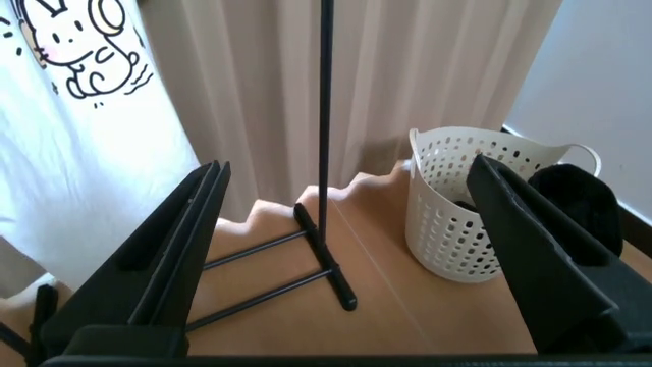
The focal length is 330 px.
(1) The point at (464, 42) — depth (millimeters)? Roughly is fine. Leave out the unit.
Solution: 1056
(2) The point at (168, 58) — depth (millimeters)? Roughly is fine. Leave out the unit.
Solution: 694
(3) The point at (75, 69) — depth (millimeters)? Roughly is fine. Leave out the unit.
Solution: 479
(4) The point at (126, 57) — depth (millimeters)? Roughly is fine. Leave out the unit.
Solution: 530
(5) The point at (497, 67) — depth (millimeters)? Roughly is fine. Leave out the unit.
Solution: 1212
